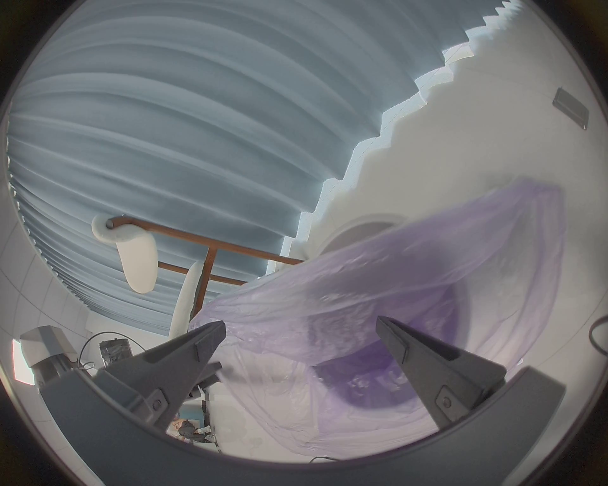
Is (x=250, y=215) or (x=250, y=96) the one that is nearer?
(x=250, y=96)

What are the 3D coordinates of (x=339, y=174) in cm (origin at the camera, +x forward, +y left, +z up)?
(59.4, -13.9, 26.7)

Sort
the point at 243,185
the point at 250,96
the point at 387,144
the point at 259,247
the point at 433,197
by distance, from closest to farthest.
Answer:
the point at 433,197, the point at 250,96, the point at 387,144, the point at 243,185, the point at 259,247

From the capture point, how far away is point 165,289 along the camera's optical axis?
1.050 metres

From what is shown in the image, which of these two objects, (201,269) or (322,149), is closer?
(201,269)

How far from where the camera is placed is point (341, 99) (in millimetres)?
398

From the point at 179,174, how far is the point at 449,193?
2.852 feet

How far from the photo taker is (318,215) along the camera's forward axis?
0.723 meters

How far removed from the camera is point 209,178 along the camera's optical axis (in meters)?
0.579

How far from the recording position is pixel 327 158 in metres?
0.550

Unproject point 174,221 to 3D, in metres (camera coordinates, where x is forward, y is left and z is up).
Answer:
(0.628, 0.595, 0.106)

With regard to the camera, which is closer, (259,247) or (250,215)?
(250,215)

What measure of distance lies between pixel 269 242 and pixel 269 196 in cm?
25.9

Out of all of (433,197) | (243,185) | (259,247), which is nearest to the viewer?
(433,197)

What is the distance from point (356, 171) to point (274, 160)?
31.6 cm

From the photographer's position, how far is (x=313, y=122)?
0.489m

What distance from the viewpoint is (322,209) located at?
708 mm

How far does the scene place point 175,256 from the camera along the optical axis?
769 millimetres

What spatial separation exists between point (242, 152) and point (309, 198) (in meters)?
0.325

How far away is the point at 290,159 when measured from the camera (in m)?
0.598

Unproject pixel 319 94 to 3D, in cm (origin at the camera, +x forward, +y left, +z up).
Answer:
(40.3, -5.3, 47.4)

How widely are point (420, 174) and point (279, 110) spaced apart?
18.15 inches

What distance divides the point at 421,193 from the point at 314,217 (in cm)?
46.4
